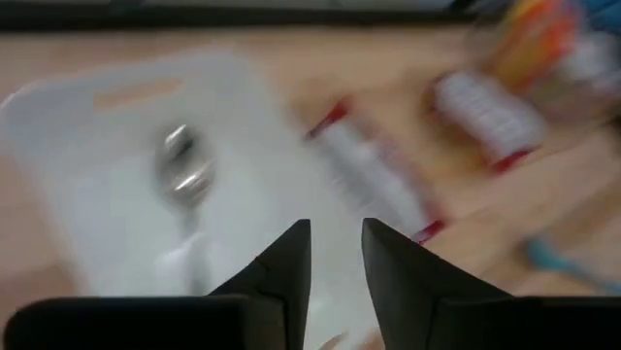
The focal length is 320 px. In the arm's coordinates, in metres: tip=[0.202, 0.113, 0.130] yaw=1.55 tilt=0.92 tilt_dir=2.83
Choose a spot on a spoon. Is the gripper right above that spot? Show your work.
Spoon: at (186, 161)
Spot straight below the gripper: (257, 296)
Offset right in the picture ≈ -0.067 m
Offset up in the picture ≈ 0.098 m
Picture right, in the arm's axes = (cos(yaw), sin(yaw)) = (cos(1.55), sin(1.55)) = (0.021, 1.000)
Picture up, in the arm's axes = (-sin(yaw), cos(yaw)) = (-1.000, 0.021)
Move = offset right × picture right + offset up × picture up = -0.067 × (0.021, 1.000) + 0.098 × (-1.000, 0.021) = (-0.099, -0.065) m
Target = tip + move = (0.202, 0.113) + (-0.099, -0.065) = (0.103, 0.048) m
Length of the move = √((-0.099)² + (-0.065)²) = 0.118 m
Lined up (within 0.02 m)? 0.118 ≥ 0.02, so no
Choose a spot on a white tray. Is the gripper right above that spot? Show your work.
White tray: at (84, 147)
Spot straight below the gripper: (257, 296)
Offset right in the picture ≈ -0.138 m
Offset up in the picture ≈ 0.095 m
Picture right, in the arm's axes = (cos(yaw), sin(yaw)) = (cos(1.55), sin(1.55)) = (0.021, 1.000)
Picture up, in the arm's axes = (-sin(yaw), cos(yaw)) = (-1.000, 0.021)
Move = offset right × picture right + offset up × picture up = -0.138 × (0.021, 1.000) + 0.095 × (-1.000, 0.021) = (-0.098, -0.136) m
Target = tip + move = (0.202, 0.113) + (-0.098, -0.136) = (0.104, -0.023) m
Length of the move = √((-0.098)² + (-0.136)²) = 0.168 m
Lined up (within 0.02 m)? 0.168 ≥ 0.02, so no
